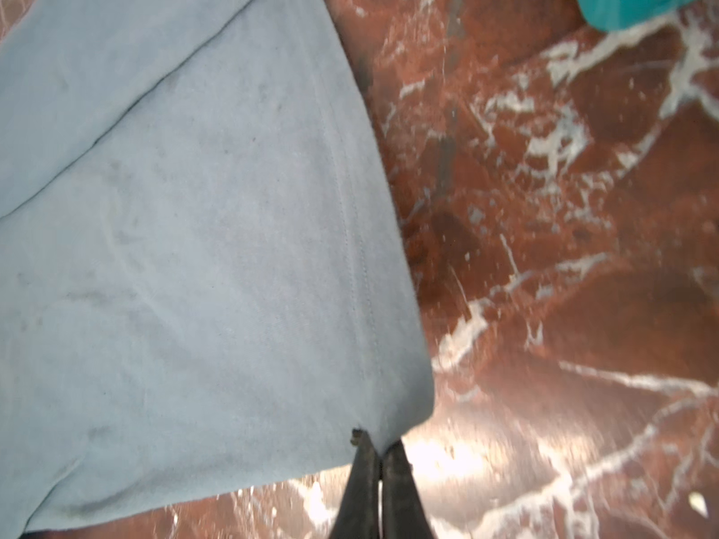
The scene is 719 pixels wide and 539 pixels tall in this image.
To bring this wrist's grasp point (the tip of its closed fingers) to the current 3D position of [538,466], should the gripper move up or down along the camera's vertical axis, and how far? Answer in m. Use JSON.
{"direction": "down", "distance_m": 0.039}

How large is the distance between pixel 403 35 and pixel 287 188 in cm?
10.2

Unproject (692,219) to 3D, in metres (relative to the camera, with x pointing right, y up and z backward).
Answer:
(0.143, 0.020, -0.122)

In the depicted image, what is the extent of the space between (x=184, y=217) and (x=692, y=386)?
0.278 metres

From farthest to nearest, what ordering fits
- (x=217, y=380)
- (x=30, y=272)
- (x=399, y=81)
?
1. (x=30, y=272)
2. (x=217, y=380)
3. (x=399, y=81)

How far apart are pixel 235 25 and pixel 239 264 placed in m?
0.136

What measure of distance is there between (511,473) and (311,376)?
0.114 m

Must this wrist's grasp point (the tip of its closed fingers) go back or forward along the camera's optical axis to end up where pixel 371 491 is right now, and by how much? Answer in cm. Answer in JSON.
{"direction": "back", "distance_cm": 2.6}

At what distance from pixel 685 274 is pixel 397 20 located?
182 millimetres

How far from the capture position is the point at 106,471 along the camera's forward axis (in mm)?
236

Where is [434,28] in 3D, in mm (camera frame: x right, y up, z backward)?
(41, 120, -160)

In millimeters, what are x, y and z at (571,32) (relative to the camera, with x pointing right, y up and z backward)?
(100, 105, -138)

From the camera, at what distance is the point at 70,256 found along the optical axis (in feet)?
0.794

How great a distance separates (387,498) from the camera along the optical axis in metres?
0.066

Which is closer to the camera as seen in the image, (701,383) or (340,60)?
(701,383)

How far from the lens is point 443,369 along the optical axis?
0.520 feet

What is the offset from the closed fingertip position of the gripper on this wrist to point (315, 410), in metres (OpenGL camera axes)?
(-0.030, -0.026, -0.084)

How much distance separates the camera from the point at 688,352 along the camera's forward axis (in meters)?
0.122

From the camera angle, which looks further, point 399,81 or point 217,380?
point 217,380

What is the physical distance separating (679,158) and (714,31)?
5.0cm

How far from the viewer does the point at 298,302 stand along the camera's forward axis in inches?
6.98

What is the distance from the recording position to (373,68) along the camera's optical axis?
17.1 centimetres

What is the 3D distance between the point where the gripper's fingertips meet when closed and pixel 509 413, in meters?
0.090

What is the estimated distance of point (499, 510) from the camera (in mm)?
149

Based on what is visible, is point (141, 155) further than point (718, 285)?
Yes

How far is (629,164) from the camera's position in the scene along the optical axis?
0.425 ft

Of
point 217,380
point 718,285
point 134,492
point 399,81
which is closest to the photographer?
point 718,285
